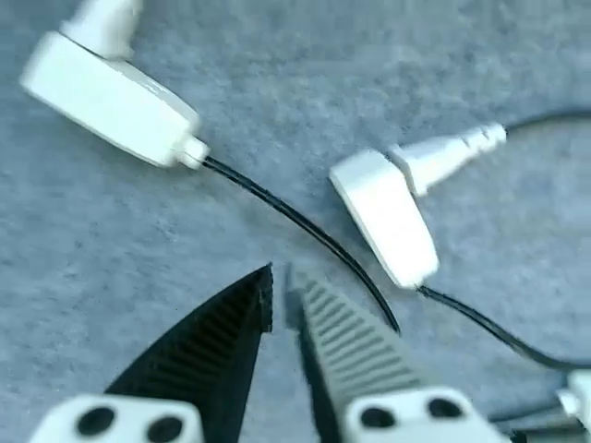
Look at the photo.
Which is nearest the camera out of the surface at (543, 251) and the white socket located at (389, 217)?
The white socket located at (389, 217).
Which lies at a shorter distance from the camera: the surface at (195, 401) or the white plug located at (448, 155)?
The surface at (195, 401).
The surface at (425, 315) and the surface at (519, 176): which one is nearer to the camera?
The surface at (519, 176).
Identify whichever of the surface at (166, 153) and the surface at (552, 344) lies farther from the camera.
The surface at (552, 344).
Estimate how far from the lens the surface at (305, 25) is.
About 14.3cm.
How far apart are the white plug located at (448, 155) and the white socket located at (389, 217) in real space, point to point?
About 3.2cm.
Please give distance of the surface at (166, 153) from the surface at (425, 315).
About 13.3cm.
